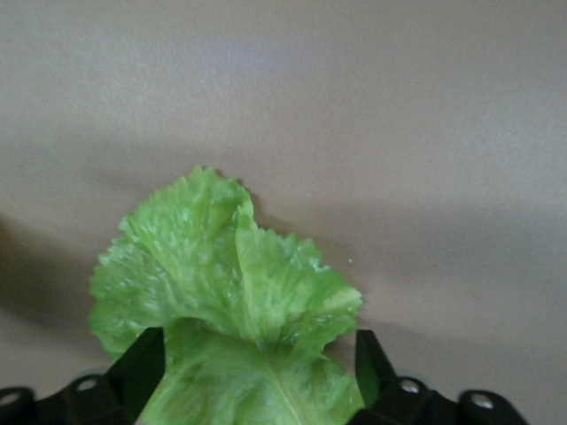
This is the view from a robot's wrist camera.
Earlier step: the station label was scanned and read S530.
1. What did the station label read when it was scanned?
S530
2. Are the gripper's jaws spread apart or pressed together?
Spread apart
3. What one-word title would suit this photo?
Lettuce
4. Calculate the distance from the spot at pixel 236,92 to the spot at pixel 221,17. In centimetres, please.
3.2cm
5. depth from camera for the green lettuce leaf near 221,266
In centimetres, please.
15.1cm
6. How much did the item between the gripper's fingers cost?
The photo can't show what it cost.
7. Estimate how far from the lens the spot at pixel 236,92 is. In centimetres, please.
14.8cm
